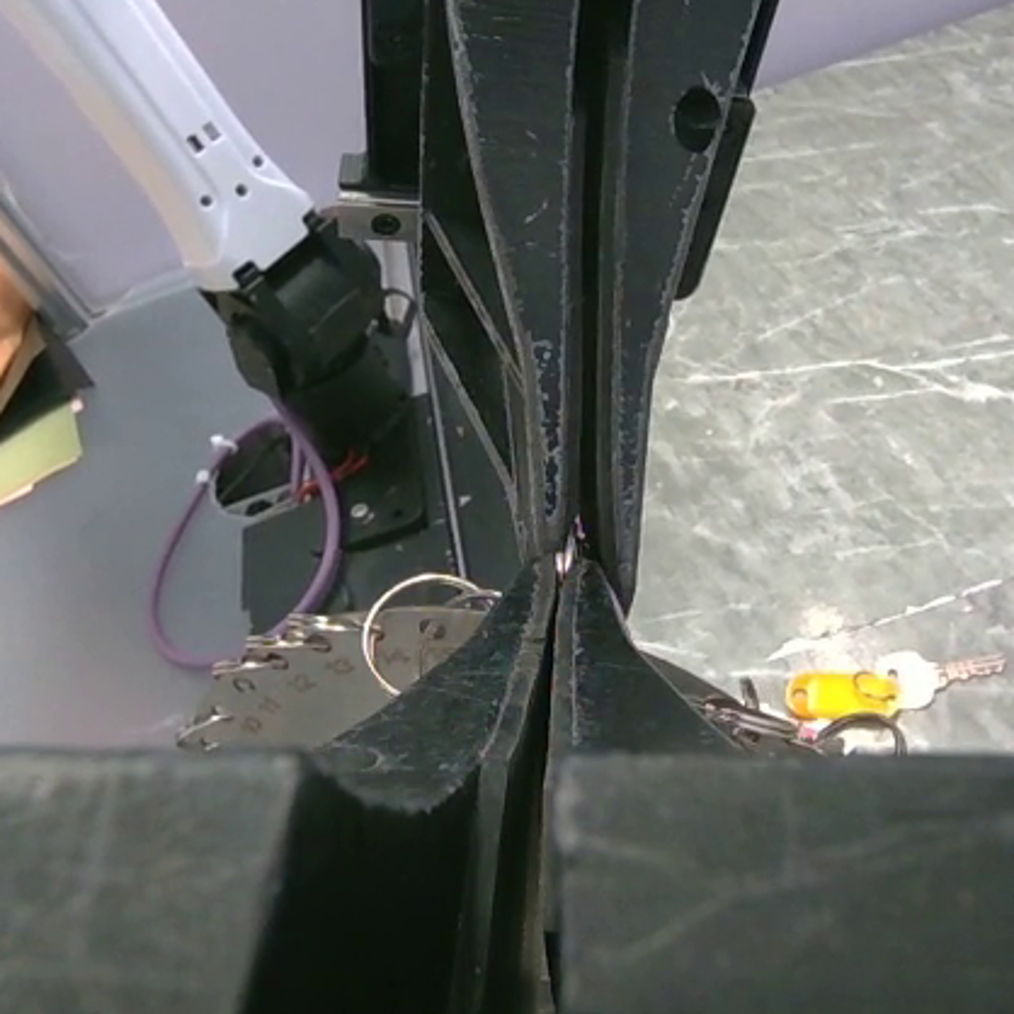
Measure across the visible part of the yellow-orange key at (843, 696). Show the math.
Physical size ≈ 4.7 cm
Edges: (787, 696), (896, 696)
Size in the image = 896 − 787 = 109 px
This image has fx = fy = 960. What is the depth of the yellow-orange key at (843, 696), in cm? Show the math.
Distance from the camera = focal length × physical size / size in the image = 960 × 4.7 / 109 = 41.4 cm
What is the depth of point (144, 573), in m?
0.58
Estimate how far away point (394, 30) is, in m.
0.16
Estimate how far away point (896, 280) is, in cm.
59.1
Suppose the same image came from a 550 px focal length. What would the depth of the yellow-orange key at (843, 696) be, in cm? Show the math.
Distance from the camera = focal length × physical size / size in the image = 550 × 4.7 / 109 = 23.7 cm
